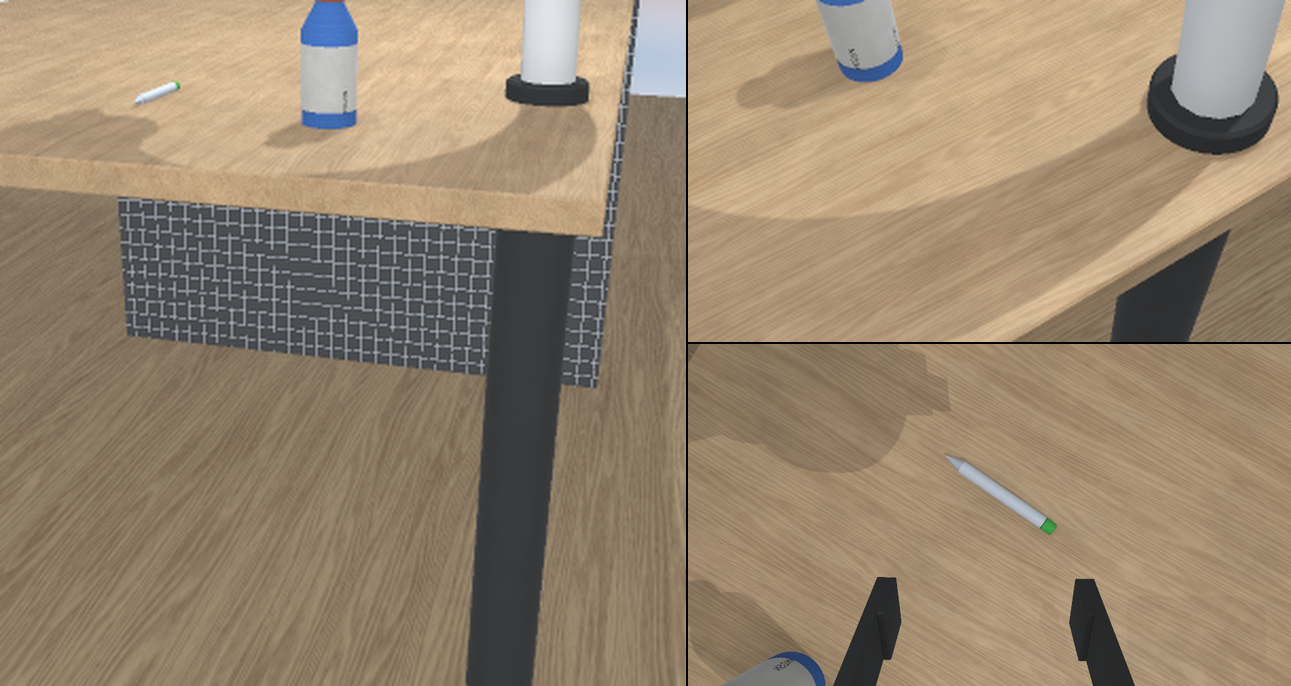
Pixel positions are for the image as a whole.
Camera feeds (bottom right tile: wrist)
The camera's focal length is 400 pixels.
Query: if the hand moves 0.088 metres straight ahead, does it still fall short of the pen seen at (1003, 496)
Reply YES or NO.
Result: YES.
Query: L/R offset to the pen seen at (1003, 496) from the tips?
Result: Right 0.5 inches.
